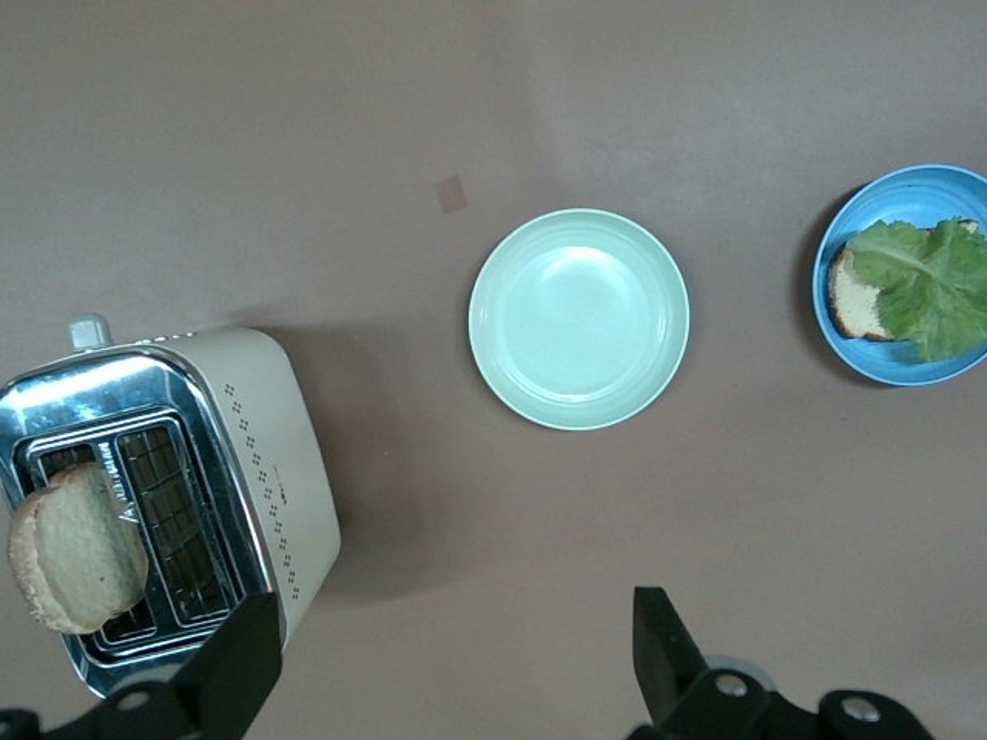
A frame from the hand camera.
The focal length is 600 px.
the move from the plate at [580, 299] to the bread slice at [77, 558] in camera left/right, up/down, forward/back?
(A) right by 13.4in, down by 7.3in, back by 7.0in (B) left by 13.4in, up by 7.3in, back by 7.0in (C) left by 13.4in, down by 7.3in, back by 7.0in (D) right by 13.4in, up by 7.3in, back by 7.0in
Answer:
(C) left by 13.4in, down by 7.3in, back by 7.0in
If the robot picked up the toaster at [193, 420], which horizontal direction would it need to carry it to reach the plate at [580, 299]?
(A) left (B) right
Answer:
(B) right
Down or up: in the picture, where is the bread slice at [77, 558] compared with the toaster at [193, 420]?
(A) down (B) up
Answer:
(A) down
